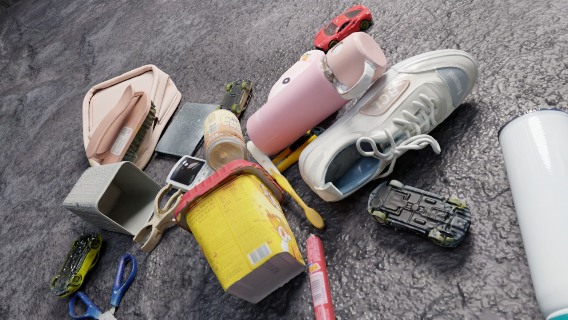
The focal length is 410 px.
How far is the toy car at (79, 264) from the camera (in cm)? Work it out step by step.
Edges: (95, 232), (60, 297)
Physical span across the view: about 11.3 cm
Span in pixels = sqrt((95 - 60)^2 + (297 - 232)^2) = 74 px
Distance from the camera = focal length * physical span / span in pixels = 410 * 11.3 / 74 = 62.6 cm
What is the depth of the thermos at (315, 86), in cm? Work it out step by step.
Edges: (252, 142), (379, 46)
Physical span across the view: about 20.0 cm
Span in pixels = sqrt((379 - 252)^2 + (142 - 46)^2) = 159 px
Distance from the camera = focal length * physical span / span in pixels = 410 * 20.0 / 159 = 51.6 cm
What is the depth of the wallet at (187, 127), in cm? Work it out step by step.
Edges: (200, 103), (172, 156)
Physical span across the view: about 10.8 cm
Span in pixels = sqrt((200 - 172)^2 + (156 - 103)^2) = 60 px
Distance from the camera = focal length * physical span / span in pixels = 410 * 10.8 / 60 = 73.8 cm
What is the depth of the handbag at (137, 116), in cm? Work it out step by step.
Edges: (141, 66), (141, 168)
Physical span across the view: about 19.8 cm
Span in pixels = 168 - 66 = 102 px
Distance from the camera = focal length * physical span / span in pixels = 410 * 19.8 / 102 = 79.6 cm
